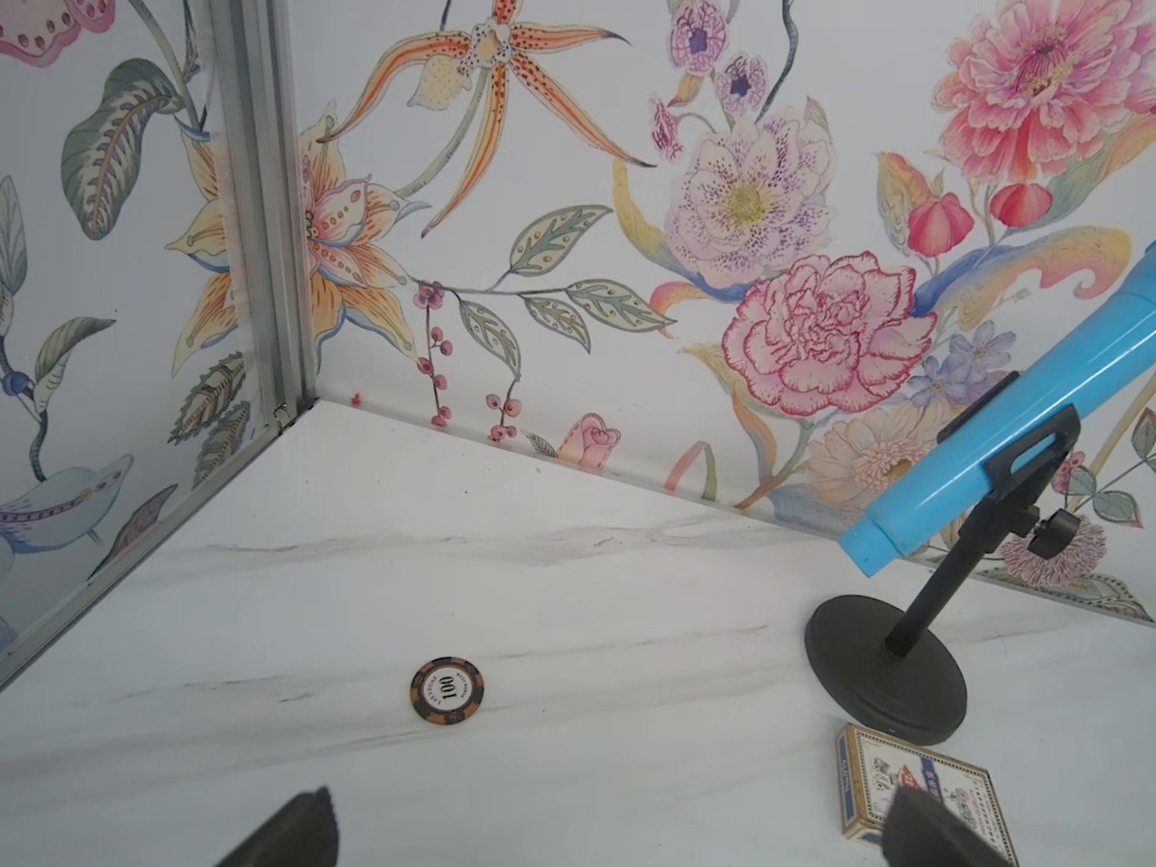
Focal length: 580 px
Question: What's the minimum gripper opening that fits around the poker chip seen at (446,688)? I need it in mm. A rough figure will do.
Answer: 40 mm

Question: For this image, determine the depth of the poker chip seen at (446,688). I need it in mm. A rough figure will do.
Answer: 325 mm

